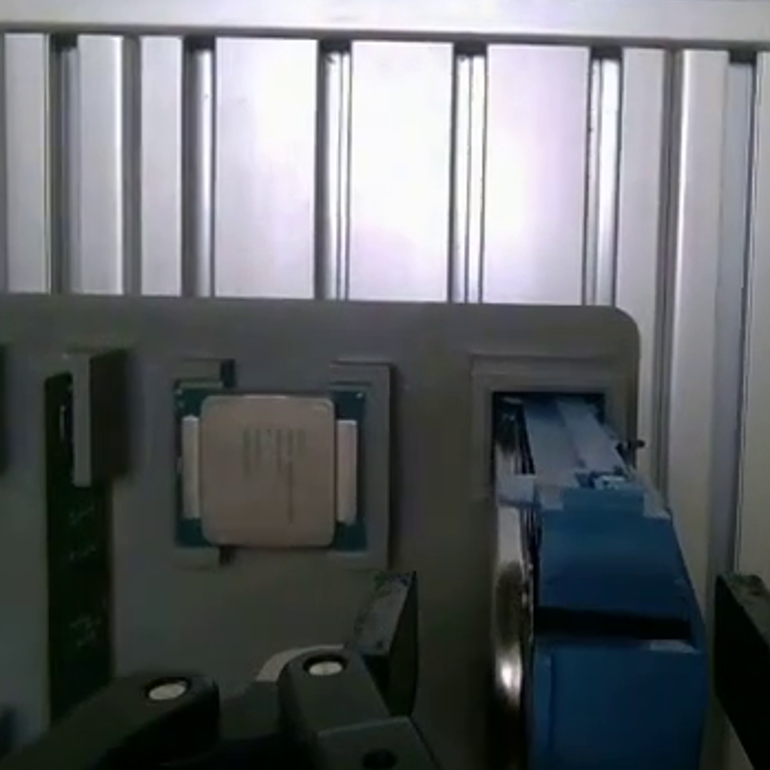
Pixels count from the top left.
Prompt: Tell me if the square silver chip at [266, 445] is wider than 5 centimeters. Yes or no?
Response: no

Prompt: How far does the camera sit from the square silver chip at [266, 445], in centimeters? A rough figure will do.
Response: Looks like 23 centimeters.

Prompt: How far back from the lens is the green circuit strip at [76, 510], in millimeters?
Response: It's roughly 229 millimeters from the lens.

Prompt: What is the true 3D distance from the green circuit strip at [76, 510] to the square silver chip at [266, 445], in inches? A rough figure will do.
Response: Just about 2 inches.

